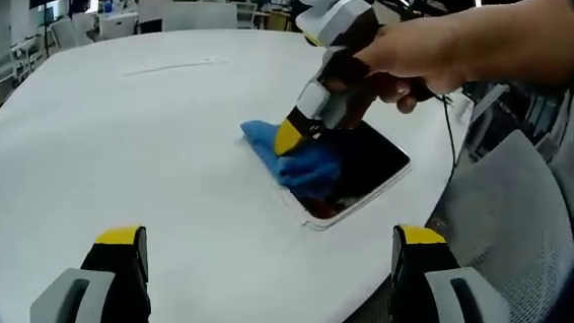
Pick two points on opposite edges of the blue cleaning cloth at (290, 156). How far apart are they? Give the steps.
True span: about 14.0 cm
Endpoints: (241, 124), (333, 185)
Span in the image = sqrt((333 - 241)^2 + (185 - 124)^2) = 110 px
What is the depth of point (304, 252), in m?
0.176
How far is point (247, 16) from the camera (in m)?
2.892
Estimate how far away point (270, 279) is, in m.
0.150
